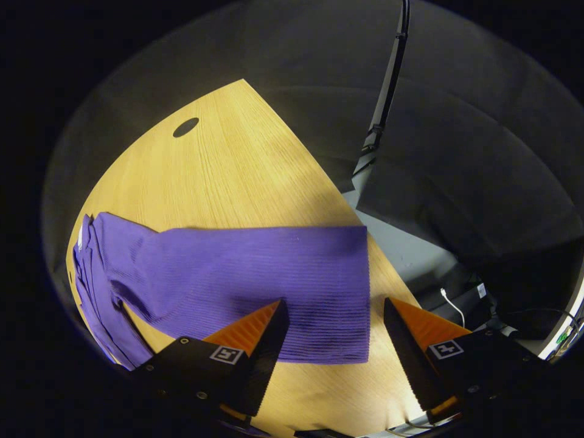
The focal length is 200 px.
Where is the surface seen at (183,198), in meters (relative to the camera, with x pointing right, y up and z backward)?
(-0.129, 0.028, -0.206)

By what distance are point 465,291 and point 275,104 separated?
2.679 feet

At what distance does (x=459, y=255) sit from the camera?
626 mm

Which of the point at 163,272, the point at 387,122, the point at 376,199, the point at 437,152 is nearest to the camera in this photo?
the point at 163,272

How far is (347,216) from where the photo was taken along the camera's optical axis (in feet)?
0.521

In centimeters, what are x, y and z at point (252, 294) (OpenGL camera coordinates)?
(-3.3, -6.5, -14.2)

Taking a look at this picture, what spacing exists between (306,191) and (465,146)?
0.500 meters

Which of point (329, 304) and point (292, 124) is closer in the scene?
point (329, 304)

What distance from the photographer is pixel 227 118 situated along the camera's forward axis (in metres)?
0.254

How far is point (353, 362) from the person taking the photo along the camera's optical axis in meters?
0.107

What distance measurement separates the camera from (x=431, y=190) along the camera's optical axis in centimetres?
56.4

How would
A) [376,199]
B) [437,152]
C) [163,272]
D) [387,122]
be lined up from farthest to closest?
1. [376,199]
2. [387,122]
3. [437,152]
4. [163,272]

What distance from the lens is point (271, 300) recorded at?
0.137m

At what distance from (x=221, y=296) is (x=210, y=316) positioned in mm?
25

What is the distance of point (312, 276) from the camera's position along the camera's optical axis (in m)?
0.140

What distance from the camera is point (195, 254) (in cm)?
16.7

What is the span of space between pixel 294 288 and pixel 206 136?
257 millimetres

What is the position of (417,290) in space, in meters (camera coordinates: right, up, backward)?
(0.571, -0.382, -0.722)

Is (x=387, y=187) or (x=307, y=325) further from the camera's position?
(x=387, y=187)

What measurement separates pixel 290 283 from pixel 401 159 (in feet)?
2.162

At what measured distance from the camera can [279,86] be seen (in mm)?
374

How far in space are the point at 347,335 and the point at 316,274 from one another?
59mm

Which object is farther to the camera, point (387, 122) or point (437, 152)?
point (387, 122)
